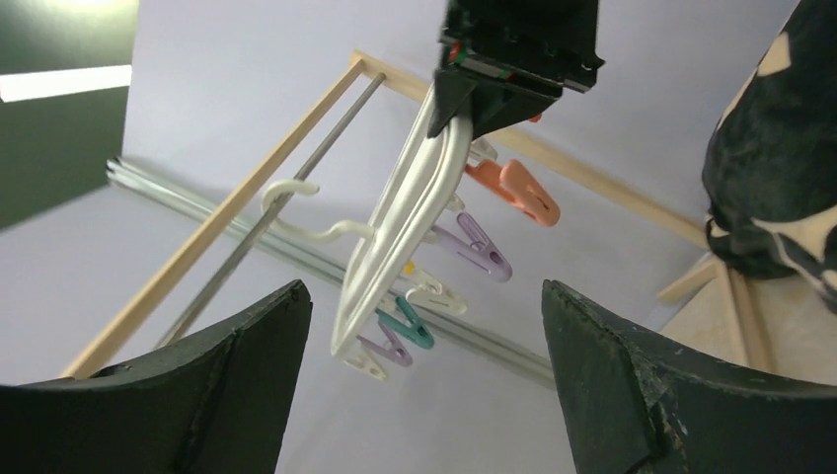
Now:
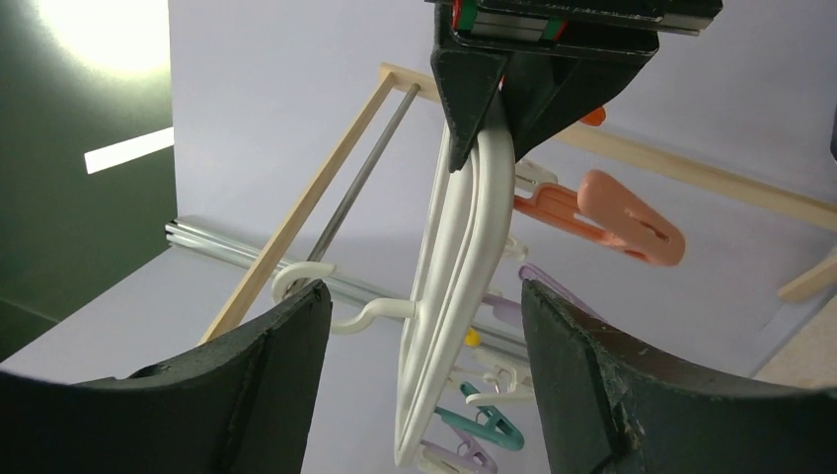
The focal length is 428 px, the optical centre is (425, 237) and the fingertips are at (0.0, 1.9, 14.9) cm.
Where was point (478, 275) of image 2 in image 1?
[431, 212]
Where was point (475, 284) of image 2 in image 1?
[427, 218]
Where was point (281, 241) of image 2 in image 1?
[243, 194]
